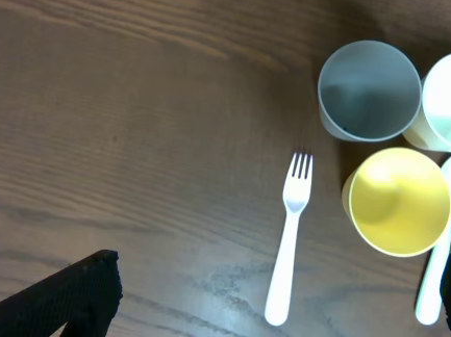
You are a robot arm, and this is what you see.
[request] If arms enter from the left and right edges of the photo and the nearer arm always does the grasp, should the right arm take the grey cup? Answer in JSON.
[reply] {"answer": "yes"}
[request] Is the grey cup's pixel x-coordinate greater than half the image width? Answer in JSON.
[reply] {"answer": "yes"}
